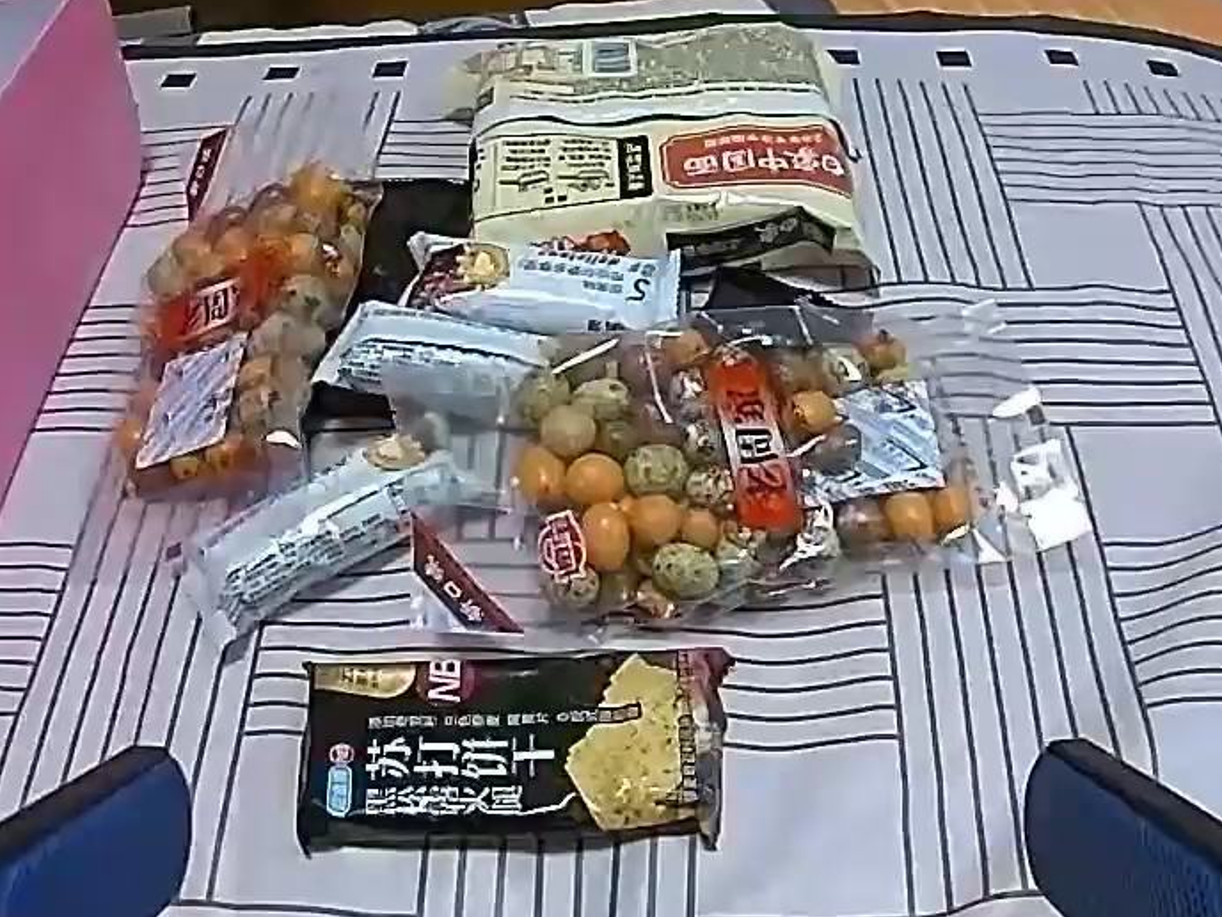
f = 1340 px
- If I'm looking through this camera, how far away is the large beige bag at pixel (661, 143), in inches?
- It's 19.5 in away.
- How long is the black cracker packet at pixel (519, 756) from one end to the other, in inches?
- Roughly 4.7 in at its longest.
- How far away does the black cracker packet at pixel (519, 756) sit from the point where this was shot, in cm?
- 36.6 cm from the camera.
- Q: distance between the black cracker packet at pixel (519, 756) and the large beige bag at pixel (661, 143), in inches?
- Estimated: 9.6 in.
